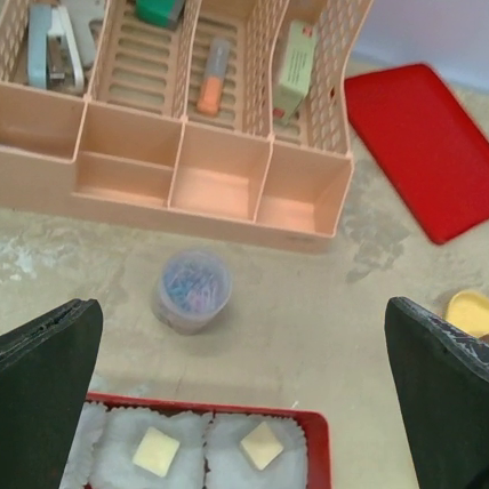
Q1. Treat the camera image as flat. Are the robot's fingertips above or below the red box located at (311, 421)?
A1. Above.

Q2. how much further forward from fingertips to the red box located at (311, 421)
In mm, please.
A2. Roughly 66 mm.

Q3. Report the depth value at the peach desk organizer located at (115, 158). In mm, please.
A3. Roughly 414 mm.

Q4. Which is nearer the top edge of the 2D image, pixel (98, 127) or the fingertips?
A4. Pixel (98, 127).

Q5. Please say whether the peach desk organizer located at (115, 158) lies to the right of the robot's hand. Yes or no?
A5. No.

